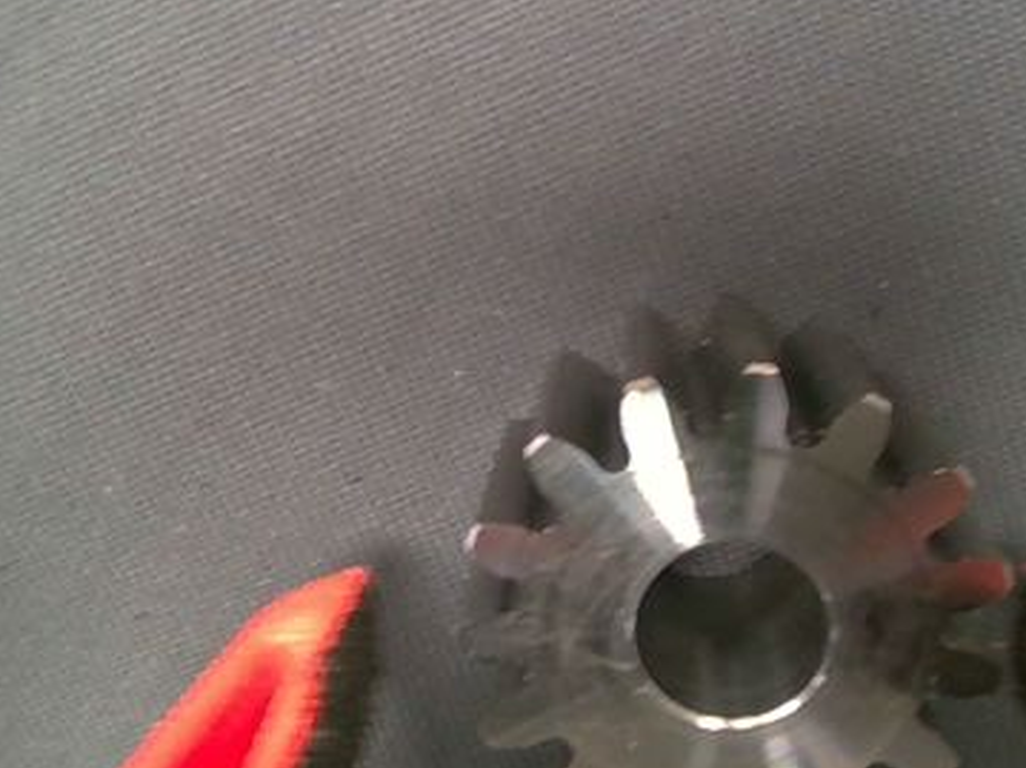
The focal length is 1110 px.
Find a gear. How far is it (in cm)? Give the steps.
Location: (721, 618)
Edge pixels: (557, 432), (872, 763)
Size in the image = √((872 − 557)² + (763 − 432)²) = 457 px
Physical size ≈ 3.5 cm
Distance from the camera = focal length × physical size / size in the image = 1110 × 3.5 / 457 = 8.5 cm
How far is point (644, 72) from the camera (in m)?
0.096
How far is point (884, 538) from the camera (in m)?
0.080
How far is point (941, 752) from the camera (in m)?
0.086
